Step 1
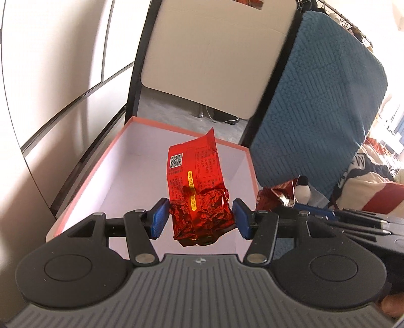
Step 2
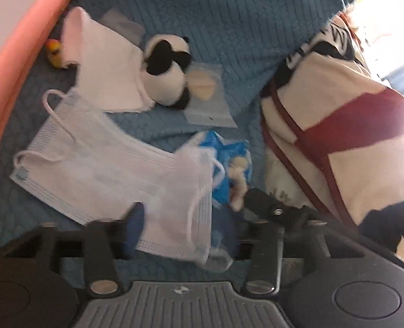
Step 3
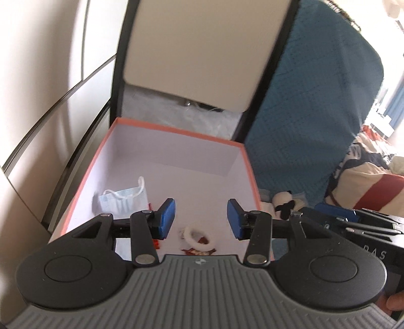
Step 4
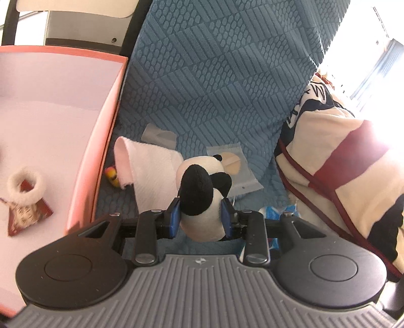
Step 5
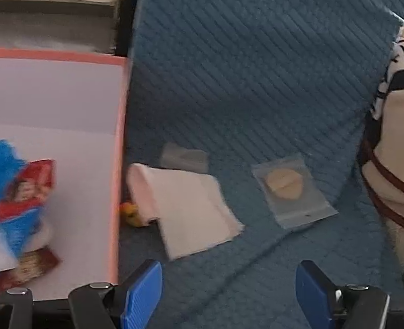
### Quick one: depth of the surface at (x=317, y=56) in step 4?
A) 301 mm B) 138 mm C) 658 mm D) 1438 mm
A) 301 mm

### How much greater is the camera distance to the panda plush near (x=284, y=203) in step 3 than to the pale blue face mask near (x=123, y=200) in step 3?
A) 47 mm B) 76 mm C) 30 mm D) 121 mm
D) 121 mm

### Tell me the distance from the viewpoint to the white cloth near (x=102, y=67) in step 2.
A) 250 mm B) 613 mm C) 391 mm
A) 250 mm

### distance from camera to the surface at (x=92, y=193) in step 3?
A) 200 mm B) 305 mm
B) 305 mm

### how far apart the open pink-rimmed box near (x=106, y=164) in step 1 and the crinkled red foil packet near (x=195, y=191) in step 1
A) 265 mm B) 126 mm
A) 265 mm

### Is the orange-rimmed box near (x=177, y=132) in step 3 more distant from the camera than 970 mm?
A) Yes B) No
B) No

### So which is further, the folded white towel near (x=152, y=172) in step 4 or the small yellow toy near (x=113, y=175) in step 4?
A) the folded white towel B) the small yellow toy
A) the folded white towel

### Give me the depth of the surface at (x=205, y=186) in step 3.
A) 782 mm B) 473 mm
B) 473 mm

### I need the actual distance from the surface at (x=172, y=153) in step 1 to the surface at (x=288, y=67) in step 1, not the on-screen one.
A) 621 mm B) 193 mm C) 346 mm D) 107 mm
C) 346 mm

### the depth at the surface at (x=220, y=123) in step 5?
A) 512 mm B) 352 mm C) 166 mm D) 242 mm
A) 512 mm

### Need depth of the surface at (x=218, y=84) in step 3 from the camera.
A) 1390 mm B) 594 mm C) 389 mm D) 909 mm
C) 389 mm

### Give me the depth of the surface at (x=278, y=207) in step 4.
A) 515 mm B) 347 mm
B) 347 mm

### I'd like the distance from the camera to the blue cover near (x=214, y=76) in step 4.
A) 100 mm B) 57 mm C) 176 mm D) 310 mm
D) 310 mm

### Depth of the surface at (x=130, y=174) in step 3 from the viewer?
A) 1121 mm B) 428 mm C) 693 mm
B) 428 mm

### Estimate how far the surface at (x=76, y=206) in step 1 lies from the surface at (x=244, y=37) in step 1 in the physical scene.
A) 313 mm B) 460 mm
B) 460 mm

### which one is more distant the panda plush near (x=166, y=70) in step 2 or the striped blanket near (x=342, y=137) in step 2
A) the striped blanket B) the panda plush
A) the striped blanket

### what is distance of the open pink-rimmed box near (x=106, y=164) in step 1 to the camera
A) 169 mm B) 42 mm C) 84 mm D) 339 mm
D) 339 mm

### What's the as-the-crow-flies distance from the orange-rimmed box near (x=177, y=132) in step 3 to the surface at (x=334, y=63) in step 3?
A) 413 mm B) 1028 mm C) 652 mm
A) 413 mm

